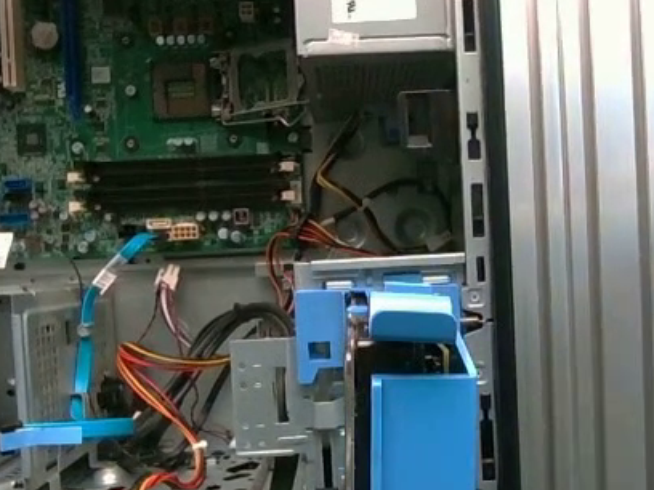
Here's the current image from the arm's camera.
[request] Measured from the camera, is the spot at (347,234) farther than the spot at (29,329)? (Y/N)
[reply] Y.
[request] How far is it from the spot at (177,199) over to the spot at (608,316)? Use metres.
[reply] ~0.335 m.
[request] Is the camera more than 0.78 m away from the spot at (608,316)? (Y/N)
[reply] N.
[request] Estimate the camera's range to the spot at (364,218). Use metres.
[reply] ~0.471 m.
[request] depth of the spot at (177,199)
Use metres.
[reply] ~0.463 m.
